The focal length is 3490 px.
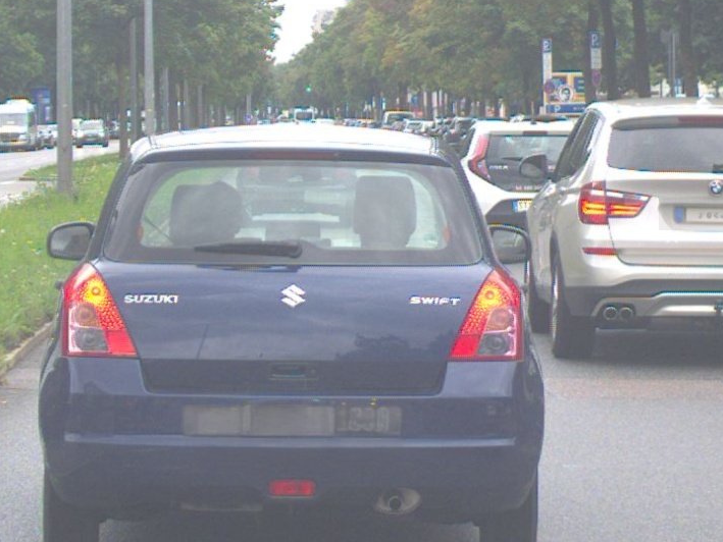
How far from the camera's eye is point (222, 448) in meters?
10.8

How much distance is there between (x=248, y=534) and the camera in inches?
438

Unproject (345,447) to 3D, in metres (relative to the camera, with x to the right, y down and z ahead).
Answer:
(-0.05, 0.54, 10.84)

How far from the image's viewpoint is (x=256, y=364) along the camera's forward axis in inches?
426

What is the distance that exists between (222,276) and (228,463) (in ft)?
1.92

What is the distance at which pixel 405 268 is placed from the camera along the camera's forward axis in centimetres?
1095

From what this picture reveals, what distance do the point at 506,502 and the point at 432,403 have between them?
38 cm

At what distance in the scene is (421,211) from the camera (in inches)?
467

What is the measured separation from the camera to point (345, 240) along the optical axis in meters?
11.0

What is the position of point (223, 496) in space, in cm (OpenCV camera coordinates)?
(-43, 69, 1079)

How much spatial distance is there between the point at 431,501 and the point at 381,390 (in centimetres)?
37

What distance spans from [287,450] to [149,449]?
431mm

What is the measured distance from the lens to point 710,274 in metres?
20.9

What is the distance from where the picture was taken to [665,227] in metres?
20.9

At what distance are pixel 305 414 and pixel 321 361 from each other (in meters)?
0.17

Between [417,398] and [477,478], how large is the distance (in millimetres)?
308

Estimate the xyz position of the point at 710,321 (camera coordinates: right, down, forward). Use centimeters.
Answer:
(208, 30, 2087)

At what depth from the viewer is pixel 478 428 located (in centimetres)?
1088
